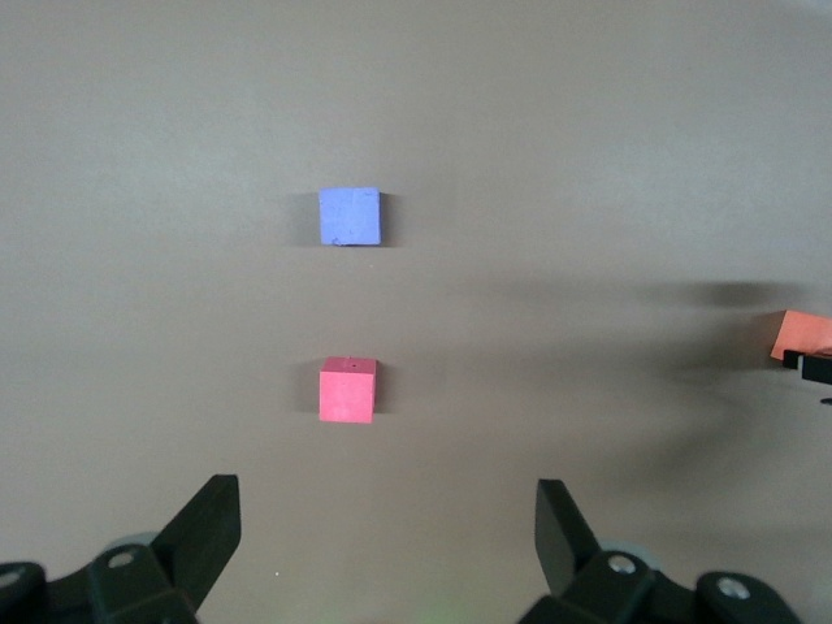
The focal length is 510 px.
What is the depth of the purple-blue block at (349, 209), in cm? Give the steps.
Actual size ≈ 5.9 cm
Opposite edges: (349, 187), (349, 245)
Apparent size = 245 − 187 = 58 px
Depth = focal length × actual size / apparent size = 510 × 5.9 / 58 = 51.9 cm
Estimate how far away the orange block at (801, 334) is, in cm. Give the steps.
Actual size ≈ 4.8 cm
Opposite edges: (801, 312), (801, 351)
Apparent size = 351 − 312 = 39 px
Depth = focal length × actual size / apparent size = 510 × 4.8 / 39 = 62.8 cm
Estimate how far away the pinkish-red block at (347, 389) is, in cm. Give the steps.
Actual size ≈ 7.6 cm
Opposite edges: (346, 421), (349, 357)
Apparent size = √((349 − 346)² + (421 − 357)²) = 64 px
Depth = focal length × actual size / apparent size = 510 × 7.6 / 64 = 60.6 cm
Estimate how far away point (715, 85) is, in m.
0.57
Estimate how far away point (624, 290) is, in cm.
61.5
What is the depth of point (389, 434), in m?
0.64
